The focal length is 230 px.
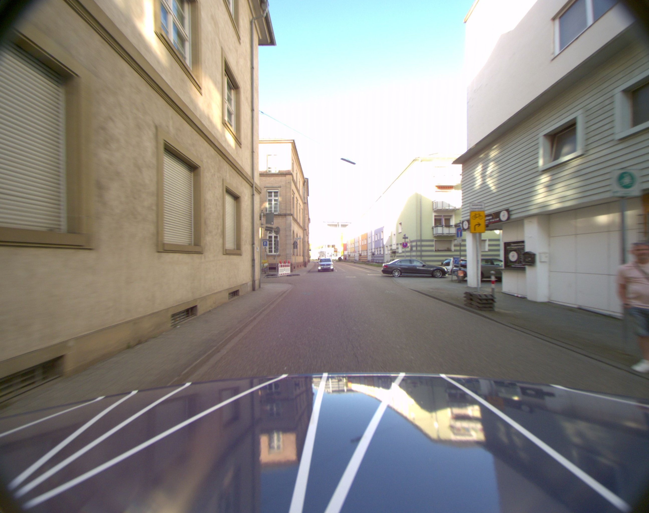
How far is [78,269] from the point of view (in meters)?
3.00

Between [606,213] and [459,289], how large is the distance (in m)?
6.23

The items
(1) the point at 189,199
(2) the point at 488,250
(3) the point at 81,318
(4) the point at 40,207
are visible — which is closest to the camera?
(4) the point at 40,207

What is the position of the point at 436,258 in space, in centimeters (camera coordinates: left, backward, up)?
(-1222, -2521, 3)

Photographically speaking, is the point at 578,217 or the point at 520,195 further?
the point at 520,195

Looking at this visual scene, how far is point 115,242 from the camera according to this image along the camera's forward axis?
3531 mm

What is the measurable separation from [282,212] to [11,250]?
2167 centimetres

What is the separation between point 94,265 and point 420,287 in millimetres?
12124

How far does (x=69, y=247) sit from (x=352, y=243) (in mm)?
72426

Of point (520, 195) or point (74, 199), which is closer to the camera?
point (74, 199)

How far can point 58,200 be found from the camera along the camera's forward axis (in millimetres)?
2843

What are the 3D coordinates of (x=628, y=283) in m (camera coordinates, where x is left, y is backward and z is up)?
(-4.08, -3.08, -0.33)

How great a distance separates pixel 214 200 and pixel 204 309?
3.15 metres

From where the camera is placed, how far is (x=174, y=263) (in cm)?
494

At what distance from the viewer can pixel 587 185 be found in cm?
594

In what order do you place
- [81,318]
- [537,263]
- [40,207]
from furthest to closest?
[537,263]
[81,318]
[40,207]

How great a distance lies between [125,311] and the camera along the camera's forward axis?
3706mm

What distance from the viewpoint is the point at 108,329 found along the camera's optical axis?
3.40 m

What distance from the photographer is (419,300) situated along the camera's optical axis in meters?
8.59

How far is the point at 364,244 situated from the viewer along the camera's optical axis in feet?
189

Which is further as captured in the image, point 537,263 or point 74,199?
point 537,263

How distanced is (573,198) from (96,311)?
35.5 ft

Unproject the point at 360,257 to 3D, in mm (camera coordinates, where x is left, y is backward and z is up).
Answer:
(-9733, -63399, 359)
